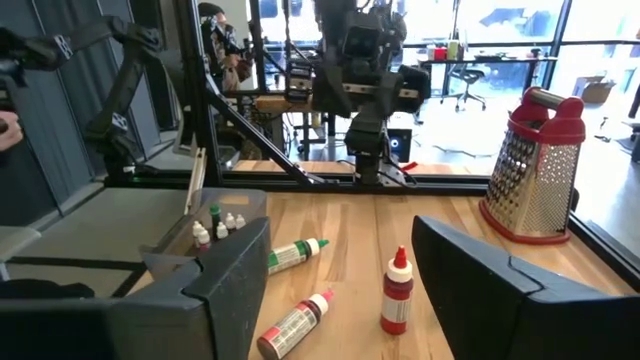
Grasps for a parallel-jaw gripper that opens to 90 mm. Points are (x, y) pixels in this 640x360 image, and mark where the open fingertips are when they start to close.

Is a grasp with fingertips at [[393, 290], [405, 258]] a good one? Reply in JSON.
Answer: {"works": true}

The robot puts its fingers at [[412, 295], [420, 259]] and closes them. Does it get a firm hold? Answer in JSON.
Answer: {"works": false, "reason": "slips"}

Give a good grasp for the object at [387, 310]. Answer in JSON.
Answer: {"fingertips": [[376, 260], [422, 286]]}

